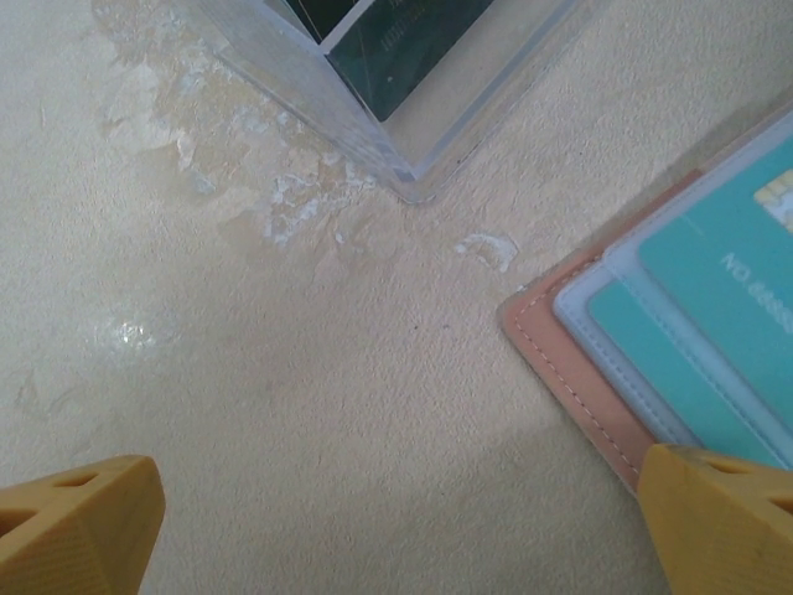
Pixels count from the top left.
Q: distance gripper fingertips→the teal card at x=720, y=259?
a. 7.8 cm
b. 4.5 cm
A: a
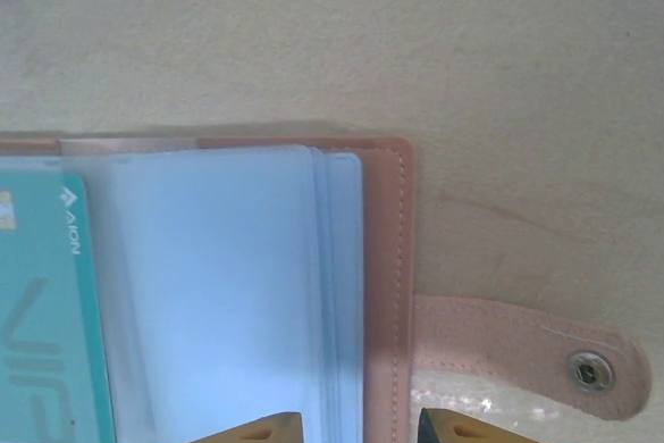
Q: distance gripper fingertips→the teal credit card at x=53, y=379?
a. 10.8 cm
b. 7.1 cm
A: a
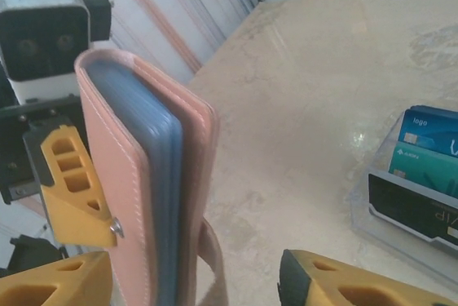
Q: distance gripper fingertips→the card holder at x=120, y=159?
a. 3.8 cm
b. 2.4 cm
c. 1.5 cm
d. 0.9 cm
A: a
